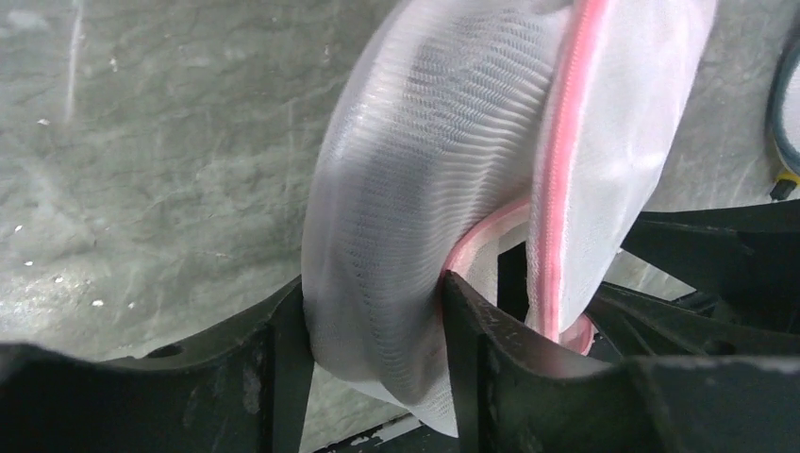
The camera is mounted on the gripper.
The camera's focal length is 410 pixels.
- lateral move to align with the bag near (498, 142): Right: 3cm.
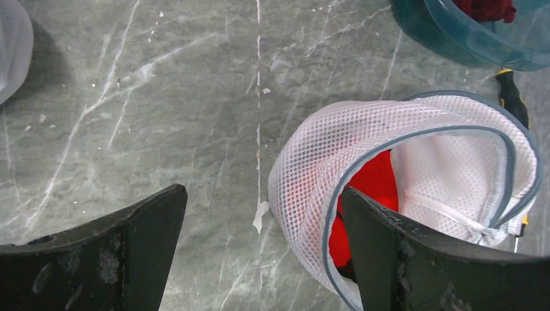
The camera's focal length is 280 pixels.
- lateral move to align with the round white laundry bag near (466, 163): Right: 17cm.
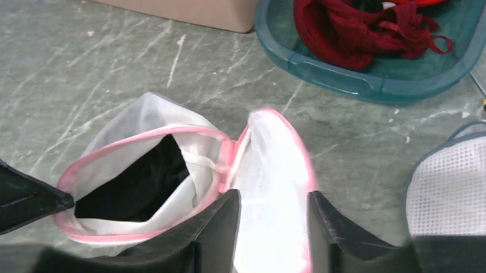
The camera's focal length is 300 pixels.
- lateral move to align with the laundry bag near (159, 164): Left: 13cm.
